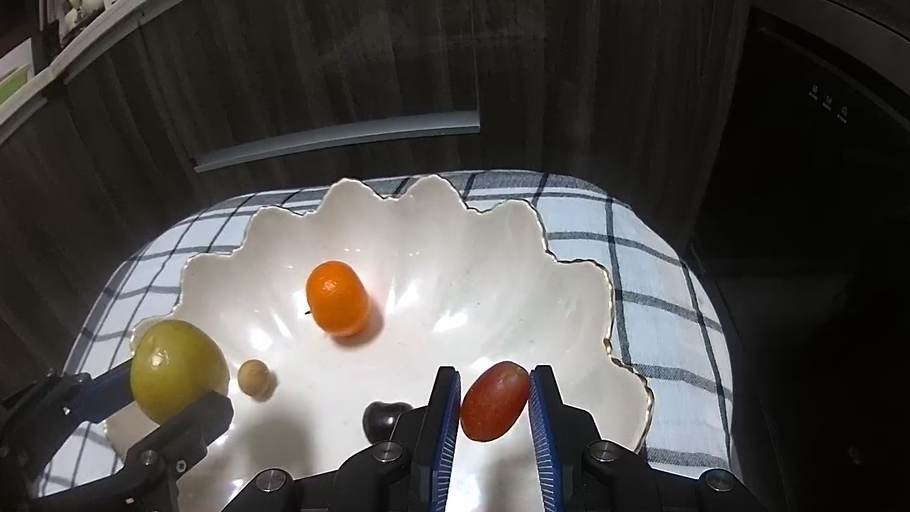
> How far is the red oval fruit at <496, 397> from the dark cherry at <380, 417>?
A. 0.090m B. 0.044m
A. 0.090m
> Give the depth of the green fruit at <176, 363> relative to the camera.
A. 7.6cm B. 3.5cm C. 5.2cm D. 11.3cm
D. 11.3cm
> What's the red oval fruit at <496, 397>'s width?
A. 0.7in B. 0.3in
A. 0.7in
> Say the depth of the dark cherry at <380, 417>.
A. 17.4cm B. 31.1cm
A. 17.4cm
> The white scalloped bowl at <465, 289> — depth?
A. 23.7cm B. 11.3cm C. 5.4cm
A. 23.7cm
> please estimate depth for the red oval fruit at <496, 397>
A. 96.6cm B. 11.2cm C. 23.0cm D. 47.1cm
B. 11.2cm
